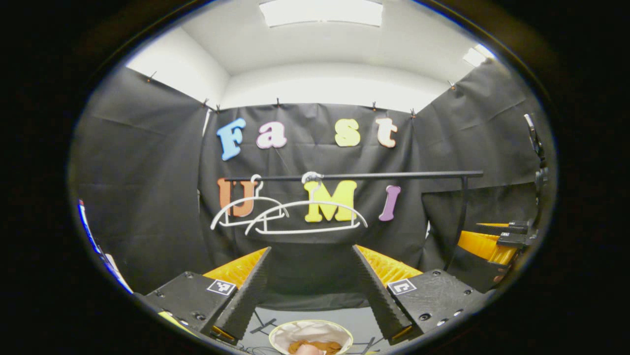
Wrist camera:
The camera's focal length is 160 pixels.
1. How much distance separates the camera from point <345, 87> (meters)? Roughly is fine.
1.40 meters.
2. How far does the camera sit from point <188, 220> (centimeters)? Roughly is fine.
74 centimeters.
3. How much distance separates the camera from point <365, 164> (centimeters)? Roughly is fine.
97 centimeters.
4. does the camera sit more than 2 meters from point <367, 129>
No.
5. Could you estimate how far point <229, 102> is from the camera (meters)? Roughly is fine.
1.58 meters.
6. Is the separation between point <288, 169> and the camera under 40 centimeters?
No.
